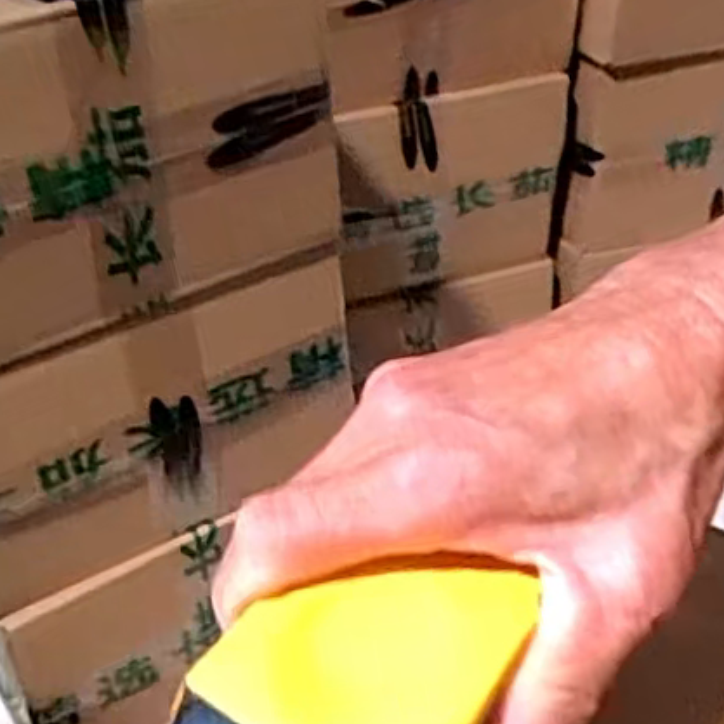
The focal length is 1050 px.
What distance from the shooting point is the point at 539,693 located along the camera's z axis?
0.23 meters

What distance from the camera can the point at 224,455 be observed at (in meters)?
0.70

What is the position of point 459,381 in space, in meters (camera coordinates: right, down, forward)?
(0.023, 0.005, 0.250)

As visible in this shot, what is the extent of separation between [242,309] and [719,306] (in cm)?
42.3

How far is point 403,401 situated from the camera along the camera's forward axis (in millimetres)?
247

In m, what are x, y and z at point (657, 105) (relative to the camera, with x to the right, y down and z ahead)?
(0.256, -0.224, 0.940)

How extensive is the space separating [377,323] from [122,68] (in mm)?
481

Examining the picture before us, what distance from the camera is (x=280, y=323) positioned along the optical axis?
674 millimetres

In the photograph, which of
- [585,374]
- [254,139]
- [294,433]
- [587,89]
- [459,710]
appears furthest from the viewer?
[587,89]

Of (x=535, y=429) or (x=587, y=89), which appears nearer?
(x=535, y=429)

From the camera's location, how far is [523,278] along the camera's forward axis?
39.84 inches

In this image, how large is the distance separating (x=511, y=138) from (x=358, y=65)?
6.27 inches

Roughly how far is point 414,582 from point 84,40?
375 mm

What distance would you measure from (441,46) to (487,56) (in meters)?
0.04

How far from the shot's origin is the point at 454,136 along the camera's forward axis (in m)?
0.91

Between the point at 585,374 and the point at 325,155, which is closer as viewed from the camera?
the point at 585,374

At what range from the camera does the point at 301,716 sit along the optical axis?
219 mm

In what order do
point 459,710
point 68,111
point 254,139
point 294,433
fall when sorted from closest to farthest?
point 459,710
point 68,111
point 254,139
point 294,433

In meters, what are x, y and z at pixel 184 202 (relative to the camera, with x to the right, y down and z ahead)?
(-0.101, -0.091, 0.590)

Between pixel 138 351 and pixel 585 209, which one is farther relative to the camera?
pixel 585 209

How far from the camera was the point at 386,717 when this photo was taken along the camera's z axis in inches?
8.61

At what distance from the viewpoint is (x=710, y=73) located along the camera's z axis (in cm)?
93.6

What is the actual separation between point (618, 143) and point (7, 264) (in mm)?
599
